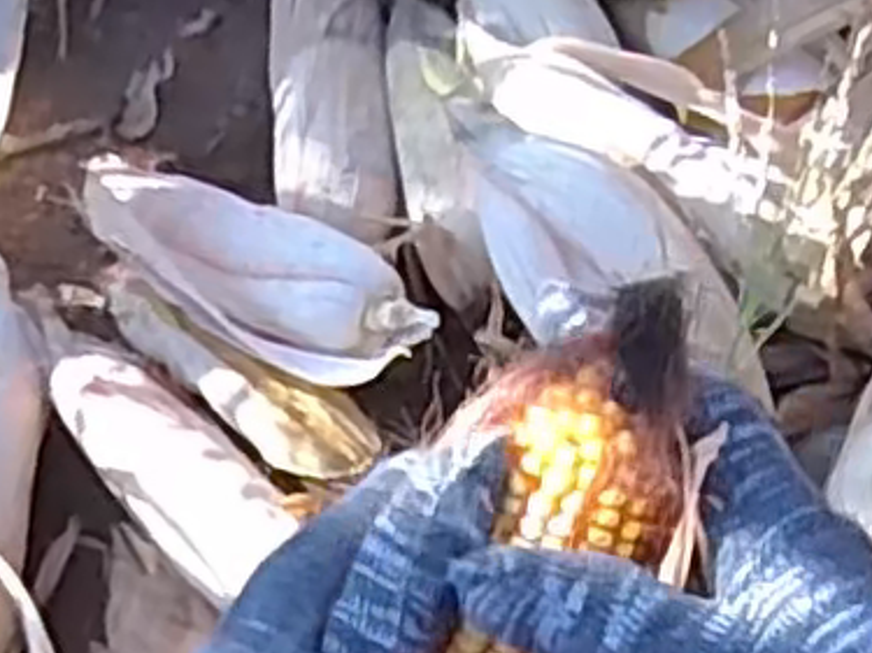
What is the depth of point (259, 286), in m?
0.663
